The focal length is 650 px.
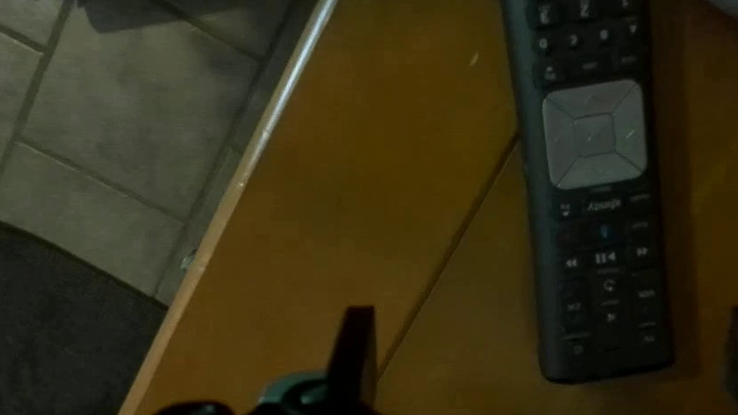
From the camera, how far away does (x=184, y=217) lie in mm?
1152

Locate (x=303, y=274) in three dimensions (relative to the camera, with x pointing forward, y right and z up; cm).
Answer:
(26.0, -2.5, -2.7)

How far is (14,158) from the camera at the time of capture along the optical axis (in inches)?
45.33

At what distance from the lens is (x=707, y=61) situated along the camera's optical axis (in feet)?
0.777

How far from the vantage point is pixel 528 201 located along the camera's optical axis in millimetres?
232

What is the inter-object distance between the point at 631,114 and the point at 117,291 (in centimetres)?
112.3

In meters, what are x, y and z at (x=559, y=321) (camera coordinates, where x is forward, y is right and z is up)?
(0.234, 0.070, -0.042)

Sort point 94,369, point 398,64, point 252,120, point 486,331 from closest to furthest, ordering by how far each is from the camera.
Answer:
1. point 398,64
2. point 486,331
3. point 252,120
4. point 94,369

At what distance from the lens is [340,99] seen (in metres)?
0.245

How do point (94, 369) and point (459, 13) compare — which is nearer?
point (459, 13)

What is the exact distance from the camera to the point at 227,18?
107.4 centimetres

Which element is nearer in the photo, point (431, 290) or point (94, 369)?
point (431, 290)

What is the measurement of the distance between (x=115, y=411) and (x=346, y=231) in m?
1.151

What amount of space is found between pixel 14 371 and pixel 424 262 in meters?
1.215

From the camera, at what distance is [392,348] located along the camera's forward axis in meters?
0.265

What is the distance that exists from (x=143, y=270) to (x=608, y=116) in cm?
108.0

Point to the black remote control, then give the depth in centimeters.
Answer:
(601, 260), 22.5 centimeters

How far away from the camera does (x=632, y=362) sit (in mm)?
234
